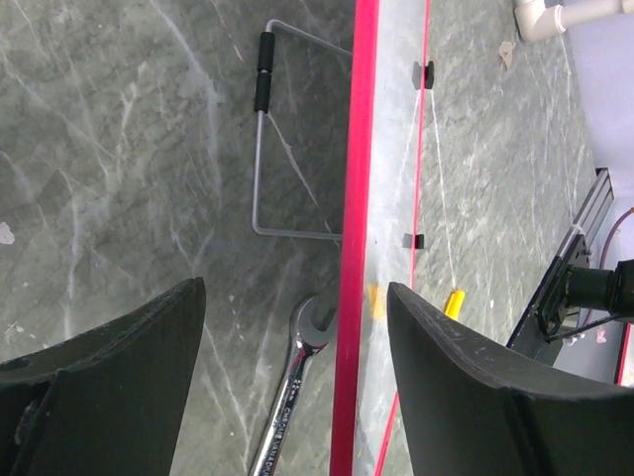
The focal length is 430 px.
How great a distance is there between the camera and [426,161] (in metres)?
0.435

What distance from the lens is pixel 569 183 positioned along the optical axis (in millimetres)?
692

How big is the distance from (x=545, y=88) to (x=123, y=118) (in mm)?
603

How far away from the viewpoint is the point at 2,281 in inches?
8.19

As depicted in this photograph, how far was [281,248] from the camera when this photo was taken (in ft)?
1.048

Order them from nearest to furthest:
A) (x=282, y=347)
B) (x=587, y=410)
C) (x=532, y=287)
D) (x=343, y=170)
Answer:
(x=587, y=410) → (x=282, y=347) → (x=343, y=170) → (x=532, y=287)

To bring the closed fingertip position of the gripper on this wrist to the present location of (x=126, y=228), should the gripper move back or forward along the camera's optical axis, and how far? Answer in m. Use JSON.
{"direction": "forward", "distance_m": 0.097}

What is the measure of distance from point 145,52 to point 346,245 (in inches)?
8.02

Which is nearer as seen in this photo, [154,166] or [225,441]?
[154,166]

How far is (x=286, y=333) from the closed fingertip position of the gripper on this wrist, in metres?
0.185

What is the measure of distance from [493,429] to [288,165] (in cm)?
27.6

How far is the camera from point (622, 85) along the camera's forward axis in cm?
71.3

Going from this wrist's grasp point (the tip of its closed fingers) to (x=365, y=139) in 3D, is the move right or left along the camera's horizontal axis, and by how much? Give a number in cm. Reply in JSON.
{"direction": "right", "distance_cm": 2.1}

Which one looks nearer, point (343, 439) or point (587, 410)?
point (587, 410)

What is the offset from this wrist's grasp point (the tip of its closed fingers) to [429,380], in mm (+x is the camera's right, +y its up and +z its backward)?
(33, -14, 52)

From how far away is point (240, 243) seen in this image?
29.6 centimetres

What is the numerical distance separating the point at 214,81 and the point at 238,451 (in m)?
0.254

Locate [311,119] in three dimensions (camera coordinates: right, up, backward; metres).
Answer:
(-0.004, 0.093, -0.335)

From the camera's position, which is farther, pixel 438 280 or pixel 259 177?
pixel 438 280

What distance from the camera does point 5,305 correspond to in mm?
209

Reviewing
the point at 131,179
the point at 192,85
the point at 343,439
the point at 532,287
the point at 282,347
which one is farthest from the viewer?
the point at 532,287

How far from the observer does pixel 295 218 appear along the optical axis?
32.7 cm

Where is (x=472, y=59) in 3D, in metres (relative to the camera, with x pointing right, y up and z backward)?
(0.177, 0.203, -0.488)

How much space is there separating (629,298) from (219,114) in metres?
0.587

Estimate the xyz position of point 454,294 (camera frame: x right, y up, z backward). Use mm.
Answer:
(151, -62, -471)

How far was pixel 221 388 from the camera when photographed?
11.39 inches
